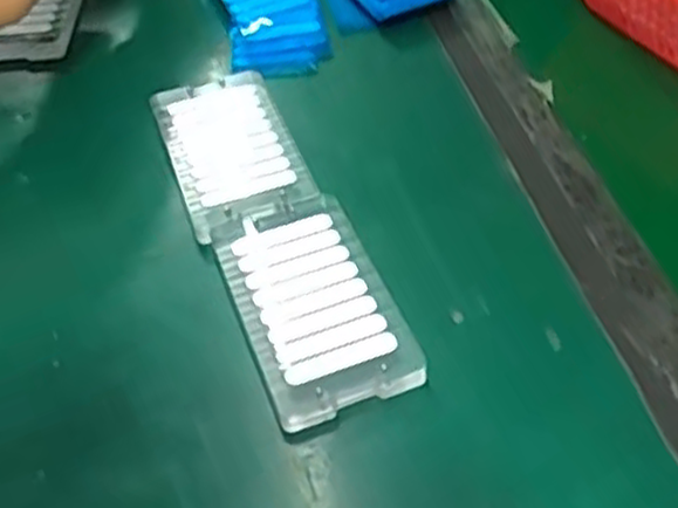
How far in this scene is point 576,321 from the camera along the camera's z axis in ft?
1.303

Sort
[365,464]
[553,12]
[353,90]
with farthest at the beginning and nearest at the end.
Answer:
[553,12]
[353,90]
[365,464]

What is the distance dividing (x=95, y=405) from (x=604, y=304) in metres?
0.237

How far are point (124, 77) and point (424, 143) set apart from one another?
19.2cm

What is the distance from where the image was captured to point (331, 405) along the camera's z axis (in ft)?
1.228

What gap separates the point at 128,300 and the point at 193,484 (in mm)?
124

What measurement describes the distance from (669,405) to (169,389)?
218 millimetres

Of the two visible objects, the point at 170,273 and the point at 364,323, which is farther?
the point at 170,273

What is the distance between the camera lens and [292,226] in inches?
17.20

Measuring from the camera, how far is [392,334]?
39.1 centimetres

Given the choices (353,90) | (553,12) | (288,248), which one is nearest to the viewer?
(288,248)

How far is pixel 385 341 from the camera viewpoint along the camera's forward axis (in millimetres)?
387

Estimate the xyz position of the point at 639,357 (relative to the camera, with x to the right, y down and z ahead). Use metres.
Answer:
(0.135, 0.047, 0.382)

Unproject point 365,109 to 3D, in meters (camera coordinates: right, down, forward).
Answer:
(0.016, -0.087, 0.522)

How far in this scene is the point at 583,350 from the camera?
387 mm

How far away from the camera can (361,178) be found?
0.472m

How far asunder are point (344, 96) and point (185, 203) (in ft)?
0.414

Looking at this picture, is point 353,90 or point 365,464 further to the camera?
point 353,90

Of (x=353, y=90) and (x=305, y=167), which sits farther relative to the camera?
(x=353, y=90)

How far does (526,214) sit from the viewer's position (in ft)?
1.456

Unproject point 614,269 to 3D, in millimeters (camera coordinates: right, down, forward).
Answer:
(136, 8, 422)

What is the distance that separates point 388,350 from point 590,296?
0.342 ft

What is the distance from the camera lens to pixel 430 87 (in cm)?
53.0
